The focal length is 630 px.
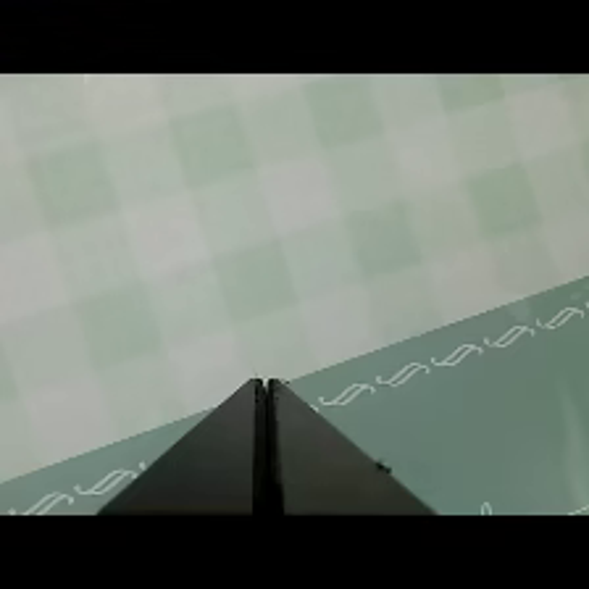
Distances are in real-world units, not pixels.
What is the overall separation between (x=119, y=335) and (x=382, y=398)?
15.2cm

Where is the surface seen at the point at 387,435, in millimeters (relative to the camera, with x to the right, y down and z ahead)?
(65, 75, 363)

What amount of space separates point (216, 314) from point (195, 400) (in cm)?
4.9

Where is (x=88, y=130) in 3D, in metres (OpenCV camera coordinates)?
(-0.101, -0.095, 0.342)

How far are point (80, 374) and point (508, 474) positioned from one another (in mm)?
253

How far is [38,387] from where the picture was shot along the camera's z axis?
0.332 meters

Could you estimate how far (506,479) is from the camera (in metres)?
0.374

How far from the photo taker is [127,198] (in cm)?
34.4

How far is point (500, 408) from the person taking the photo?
0.375 meters

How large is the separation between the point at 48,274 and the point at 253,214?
0.378 ft

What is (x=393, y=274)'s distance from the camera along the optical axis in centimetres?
36.7

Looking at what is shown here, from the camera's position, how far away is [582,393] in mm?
384

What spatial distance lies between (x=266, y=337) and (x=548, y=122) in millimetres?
218

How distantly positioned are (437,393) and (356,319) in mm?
65

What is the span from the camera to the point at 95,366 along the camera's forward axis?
0.338 meters

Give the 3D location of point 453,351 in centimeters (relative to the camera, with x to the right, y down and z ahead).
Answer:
(10.5, 2.7, 37.2)

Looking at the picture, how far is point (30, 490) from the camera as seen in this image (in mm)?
330

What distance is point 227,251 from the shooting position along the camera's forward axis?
1.153 ft
